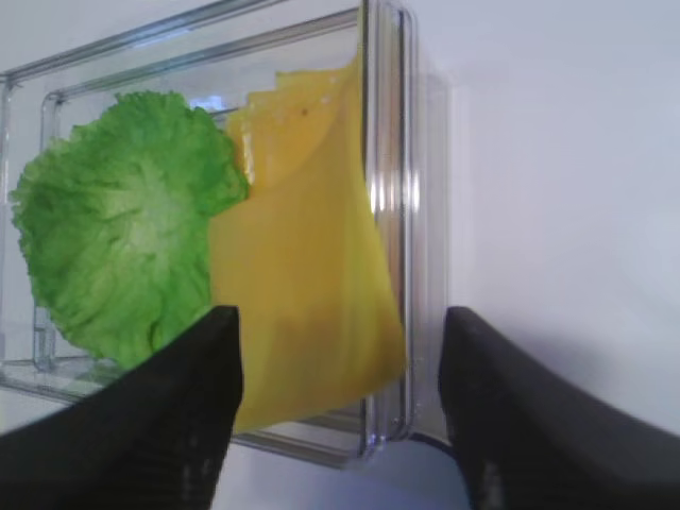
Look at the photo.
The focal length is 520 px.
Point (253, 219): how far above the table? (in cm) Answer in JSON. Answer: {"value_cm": 4.6}
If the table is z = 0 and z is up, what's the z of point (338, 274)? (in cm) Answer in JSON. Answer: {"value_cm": 6.8}
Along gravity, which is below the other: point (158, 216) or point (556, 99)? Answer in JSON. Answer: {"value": "point (556, 99)"}
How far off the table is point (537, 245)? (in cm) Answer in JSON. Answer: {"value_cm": 0.0}
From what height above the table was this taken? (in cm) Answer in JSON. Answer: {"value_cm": 18.7}
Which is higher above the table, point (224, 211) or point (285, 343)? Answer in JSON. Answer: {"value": "point (285, 343)"}
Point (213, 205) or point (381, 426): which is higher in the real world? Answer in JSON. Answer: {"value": "point (381, 426)"}
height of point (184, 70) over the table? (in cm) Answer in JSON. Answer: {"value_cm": 3.5}
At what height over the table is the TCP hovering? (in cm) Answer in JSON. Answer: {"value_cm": 8.1}
